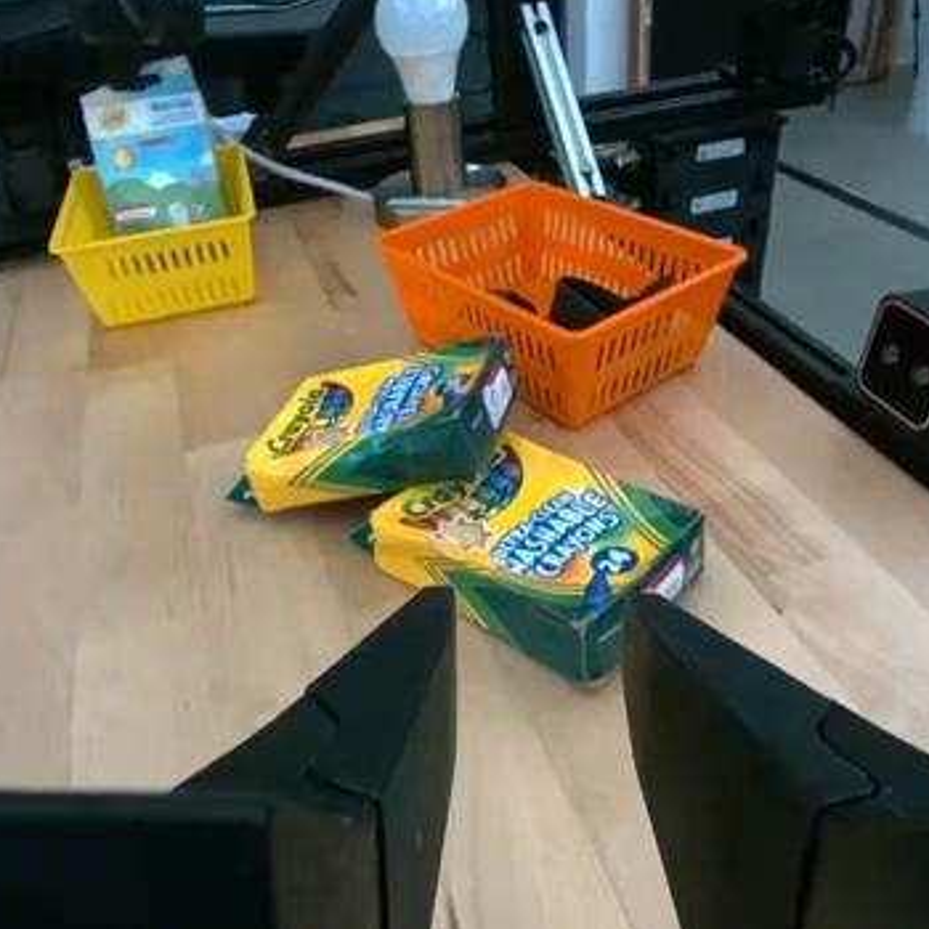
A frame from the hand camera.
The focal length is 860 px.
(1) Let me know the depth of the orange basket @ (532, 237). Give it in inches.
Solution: about 19.3in
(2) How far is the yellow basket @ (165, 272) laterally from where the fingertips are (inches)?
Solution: 7.0in left
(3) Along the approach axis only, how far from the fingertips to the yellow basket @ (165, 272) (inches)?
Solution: about 16.0in
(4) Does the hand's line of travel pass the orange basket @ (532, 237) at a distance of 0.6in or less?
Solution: no
